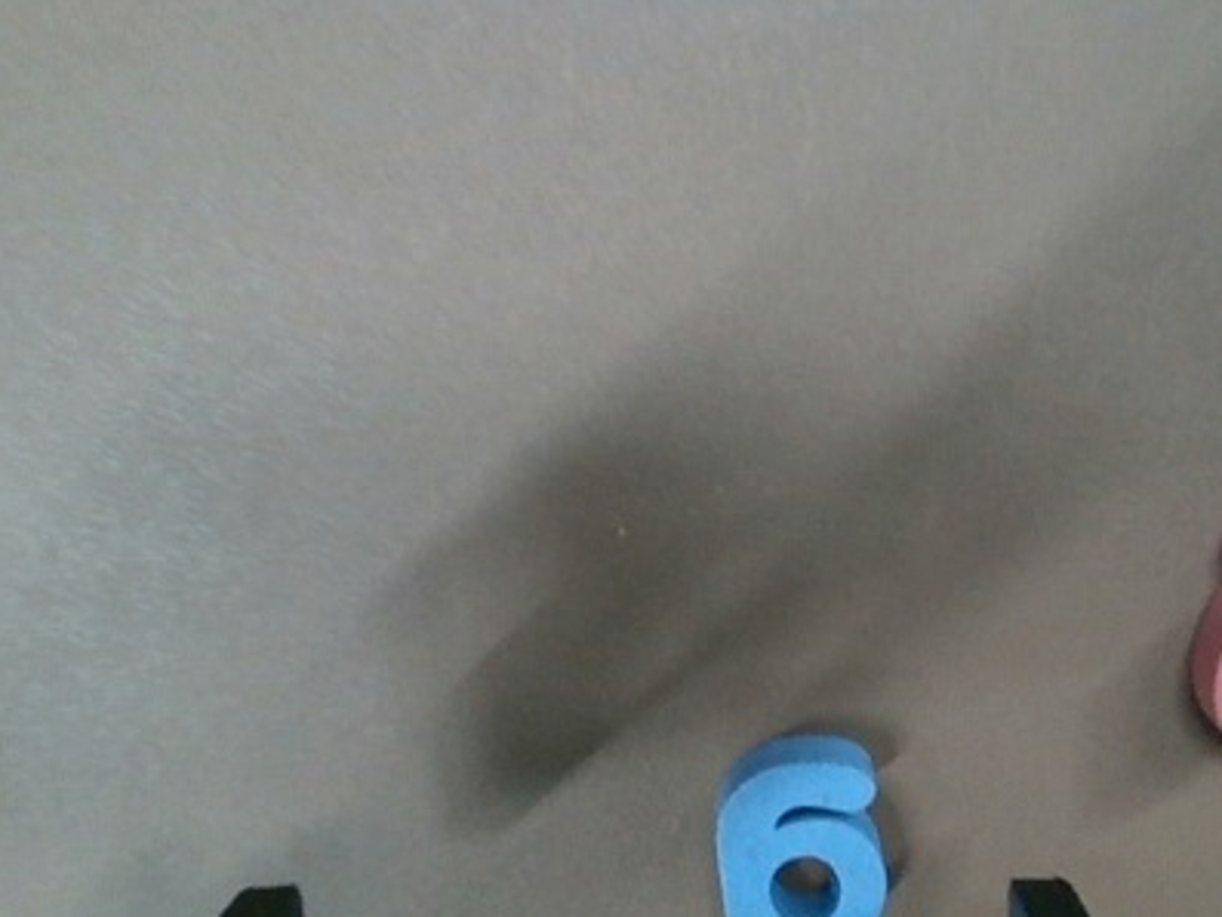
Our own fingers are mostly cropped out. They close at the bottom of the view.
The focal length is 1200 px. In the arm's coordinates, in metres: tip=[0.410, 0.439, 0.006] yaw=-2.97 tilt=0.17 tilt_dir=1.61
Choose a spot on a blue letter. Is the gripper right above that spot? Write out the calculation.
Blue letter: at (804, 856)
Where the gripper would land: (667, 842)
Offset right in the picture ≈ 0.020 m
Offset up in the picture ≈ 0.000 m
Picture right, in the arm's axes = (cos(yaw), sin(yaw)) = (cos(-2.97), sin(-2.97)) = (-0.985, -0.171)
Picture up, in the arm's axes = (-sin(yaw), cos(yaw)) = (0.171, -0.985)
Move = offset right × picture right + offset up × picture up = 0.020 × (-0.985, -0.171) + 0.000 × (0.171, -0.985) = (-0.020, -0.003) m
Goal = tip + move = (0.410, 0.439) + (-0.020, -0.003) = (0.390, 0.436) m
Length of the move = √((-0.020)² + (-0.003)²) = 0.02022 m
Lined up (within 0.02 m)? 0.02022 ≥ 0.02, so no
